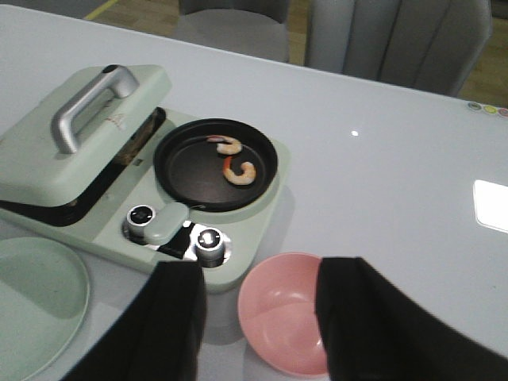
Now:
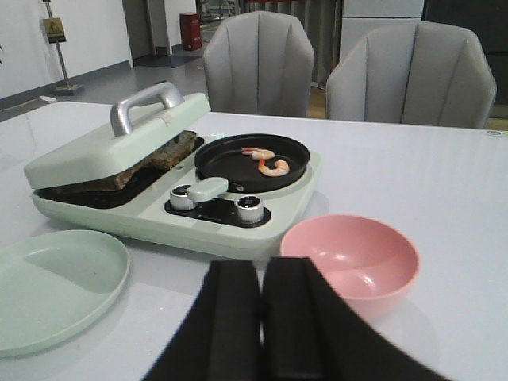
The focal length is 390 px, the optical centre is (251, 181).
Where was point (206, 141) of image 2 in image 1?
[167, 118]
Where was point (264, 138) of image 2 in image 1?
[231, 125]
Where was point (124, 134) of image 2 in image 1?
[70, 153]
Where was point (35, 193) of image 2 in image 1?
out of view
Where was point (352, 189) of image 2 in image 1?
[319, 180]
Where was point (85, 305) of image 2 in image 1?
[47, 336]
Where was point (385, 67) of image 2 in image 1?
out of view
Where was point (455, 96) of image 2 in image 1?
[447, 30]
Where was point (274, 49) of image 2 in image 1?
out of view
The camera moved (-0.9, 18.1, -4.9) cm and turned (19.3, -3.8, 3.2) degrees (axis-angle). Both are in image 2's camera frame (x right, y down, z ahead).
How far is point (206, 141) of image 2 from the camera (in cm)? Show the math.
In image 1: (167, 118)
Lens distortion: small
Without the rotation = (167, 118) rotated by (-19.3, 3.8, -3.2) degrees = (194, 255)
Disparity in y = 255 − 141 = 114 px
Pixels from centre = 255 − 181 = 74 px
Depth = (focal length × move down − pixels from centre × move ahead) / disparity = (390 × 18.1 − 74 × (-4.9)) / 114 = (7059 − (-362.6)) / 114 = 7421.6 / 114 = 65.1 cm
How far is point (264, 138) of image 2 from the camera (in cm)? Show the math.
In image 1: (231, 125)
Lens distortion: small
Without the rotation = (231, 125) rotated by (-19.3, 3.8, -3.2) degrees = (258, 258)
Disparity in y = 258 − 138 = 120 px
Pixels from centre = 258 − 181 = 77 px
Depth = (focal length × move down − pixels from centre × move ahead) / disparity = (390 × 18.1 − 77 × (-4.9)) / 120 = (7059 − (-377.3)) / 120 = 7436.3 / 120 = 62.0 cm
